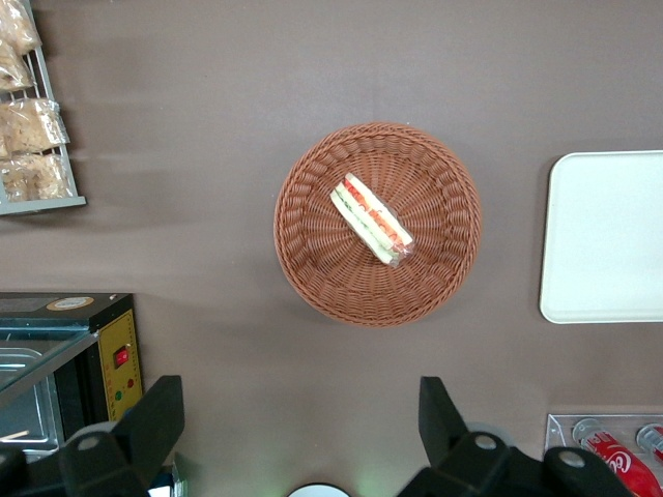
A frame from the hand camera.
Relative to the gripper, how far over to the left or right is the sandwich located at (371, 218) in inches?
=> Right: 2.5 inches.
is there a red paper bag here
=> No.
